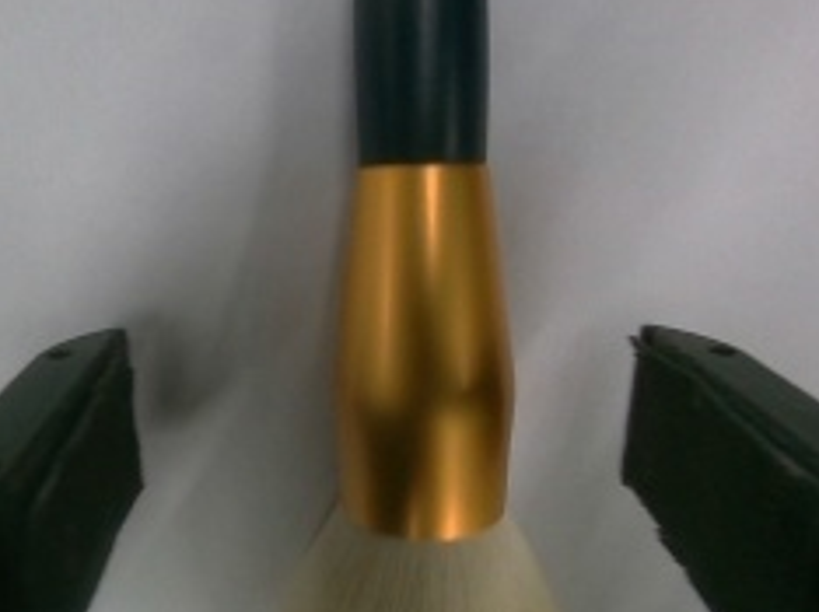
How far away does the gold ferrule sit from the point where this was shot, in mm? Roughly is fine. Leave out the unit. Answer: 98
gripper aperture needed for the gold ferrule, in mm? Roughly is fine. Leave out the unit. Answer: 22
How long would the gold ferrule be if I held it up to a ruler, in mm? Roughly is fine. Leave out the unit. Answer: 46
